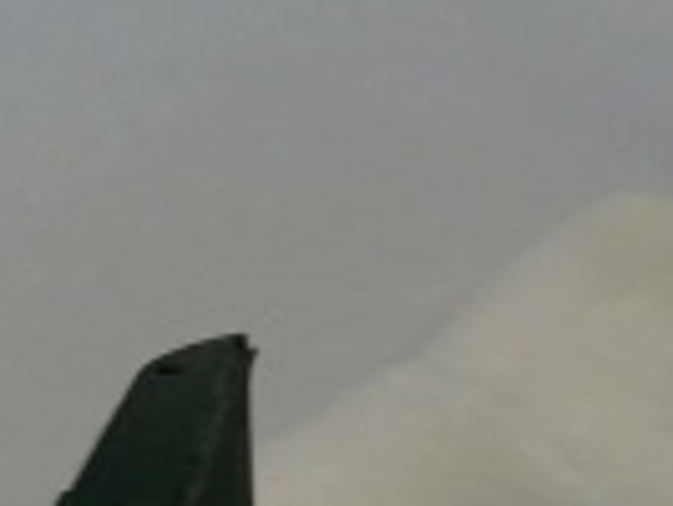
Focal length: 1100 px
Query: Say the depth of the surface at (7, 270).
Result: 8.5 inches
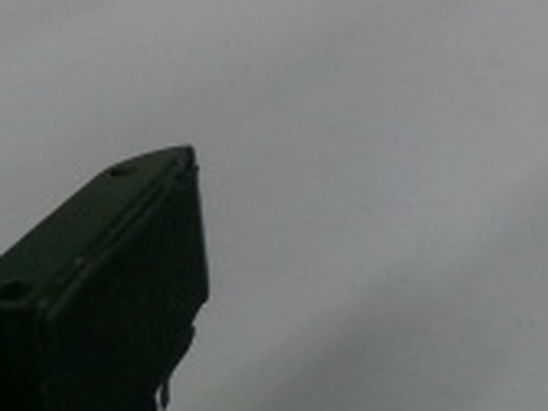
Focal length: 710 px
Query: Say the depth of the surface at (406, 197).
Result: 6.1 inches
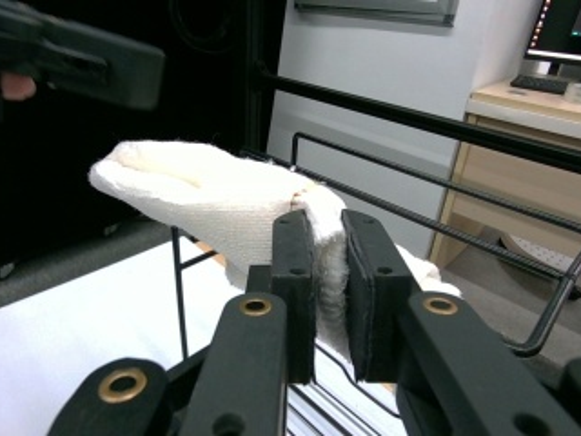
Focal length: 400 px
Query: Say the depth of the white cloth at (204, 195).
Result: 5.4 inches
